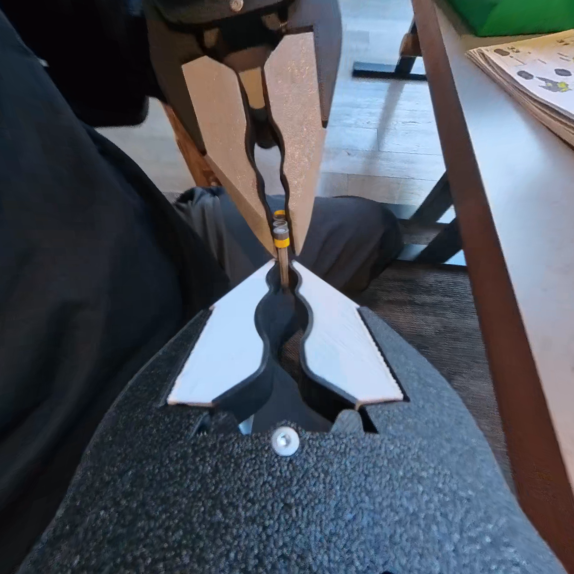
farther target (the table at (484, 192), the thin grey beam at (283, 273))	table
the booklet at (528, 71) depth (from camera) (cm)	21.4
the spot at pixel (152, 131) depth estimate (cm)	120.7
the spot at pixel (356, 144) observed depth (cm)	117.0
